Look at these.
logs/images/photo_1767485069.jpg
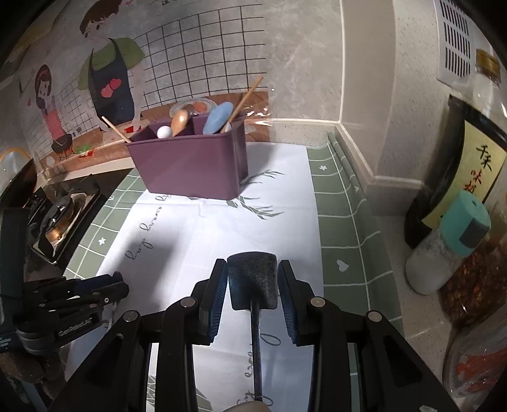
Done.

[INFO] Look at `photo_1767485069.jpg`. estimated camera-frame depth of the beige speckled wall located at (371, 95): 187 mm.
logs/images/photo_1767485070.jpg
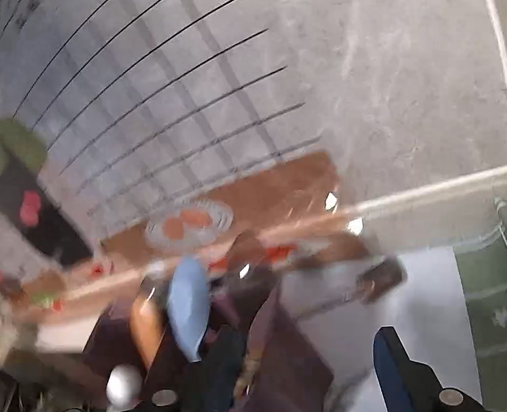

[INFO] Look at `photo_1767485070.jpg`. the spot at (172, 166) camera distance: 296 mm.
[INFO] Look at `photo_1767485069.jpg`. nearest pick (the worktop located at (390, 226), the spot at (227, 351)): The spot at (227, 351).
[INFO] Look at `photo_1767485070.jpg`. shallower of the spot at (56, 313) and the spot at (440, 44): The spot at (440, 44).
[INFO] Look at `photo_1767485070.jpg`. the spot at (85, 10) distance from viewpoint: 213 mm.
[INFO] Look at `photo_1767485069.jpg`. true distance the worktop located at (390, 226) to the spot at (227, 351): 252 mm.
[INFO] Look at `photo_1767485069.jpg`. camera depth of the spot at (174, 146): 231 mm.
